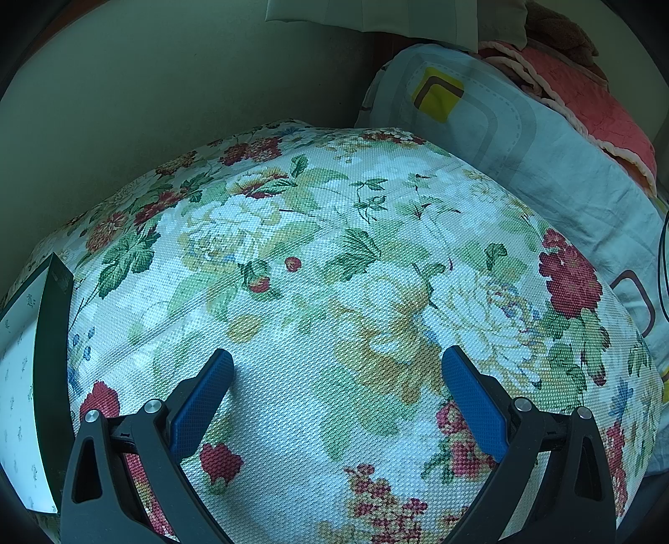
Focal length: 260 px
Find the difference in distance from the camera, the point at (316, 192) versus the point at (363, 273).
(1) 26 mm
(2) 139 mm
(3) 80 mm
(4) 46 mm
4

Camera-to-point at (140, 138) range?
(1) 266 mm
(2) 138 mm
1

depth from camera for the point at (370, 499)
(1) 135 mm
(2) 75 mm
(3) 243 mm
2

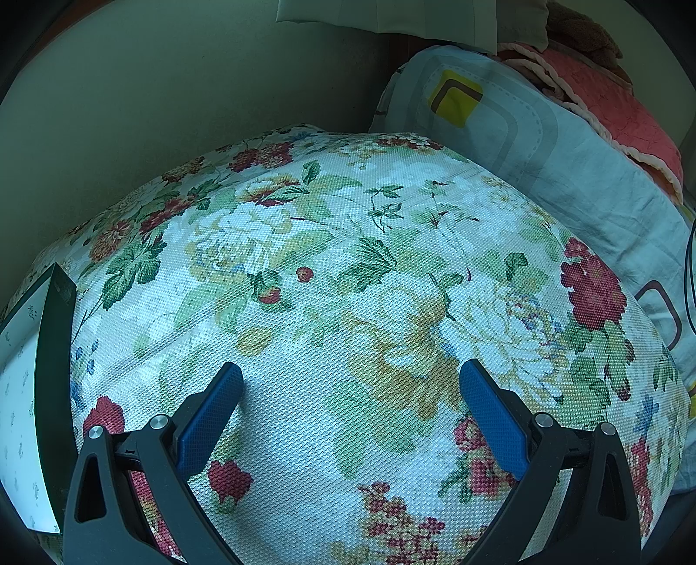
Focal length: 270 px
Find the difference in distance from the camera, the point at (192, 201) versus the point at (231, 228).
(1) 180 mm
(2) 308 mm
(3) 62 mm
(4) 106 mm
3

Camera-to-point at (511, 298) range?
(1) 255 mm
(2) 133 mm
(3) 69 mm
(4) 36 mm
2

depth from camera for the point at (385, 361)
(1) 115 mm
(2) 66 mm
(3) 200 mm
1

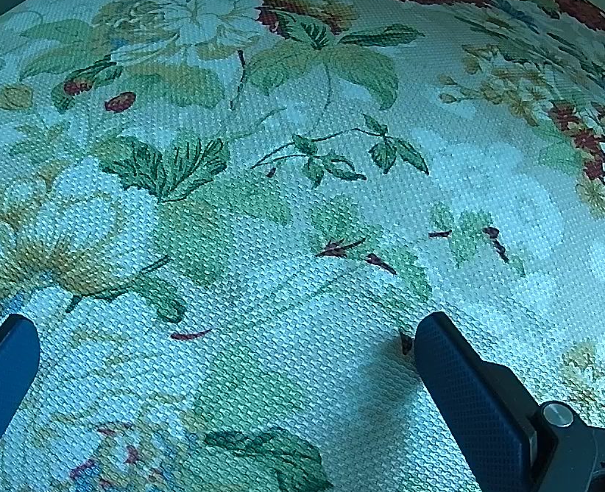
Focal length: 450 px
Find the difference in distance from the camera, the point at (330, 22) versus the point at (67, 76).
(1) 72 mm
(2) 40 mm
2

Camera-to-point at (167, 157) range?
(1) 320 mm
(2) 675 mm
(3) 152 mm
3

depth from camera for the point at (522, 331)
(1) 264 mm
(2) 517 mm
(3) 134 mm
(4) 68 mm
3

